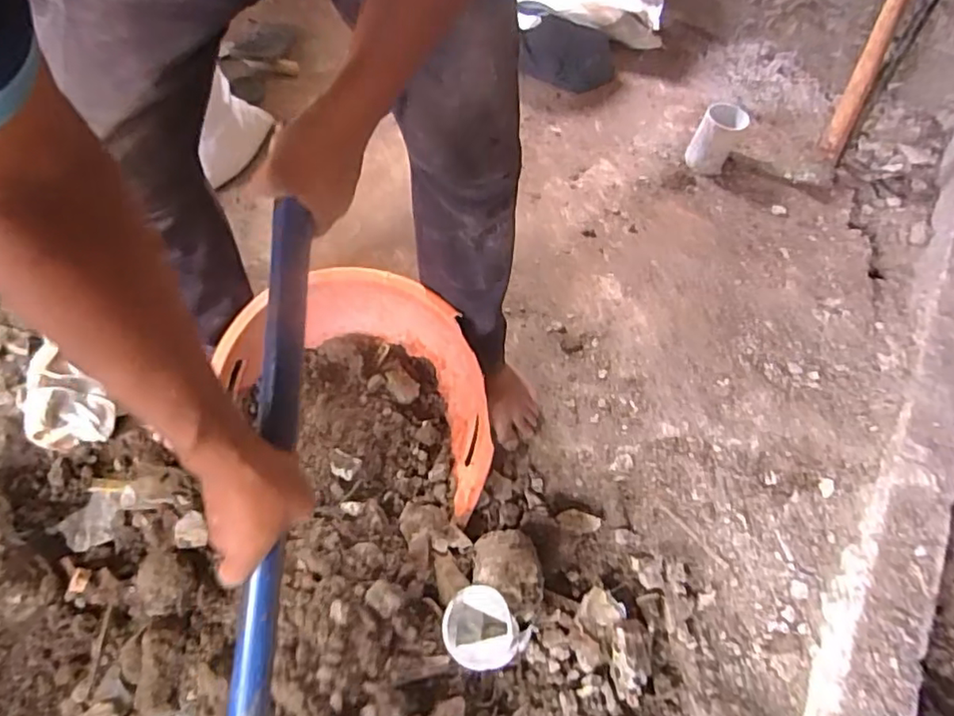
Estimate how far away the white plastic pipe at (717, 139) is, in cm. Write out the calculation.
Endpoints: (736, 105), (694, 174)
True span: about 18.2 cm
Span in pixels = sqrt((736 - 694)^2 + (174 - 105)^2) = 81 px
Focal length: about 590 px
Depth = focal length * true span / span in pixels = 590 * 18.2 / 81 = 132.6 cm
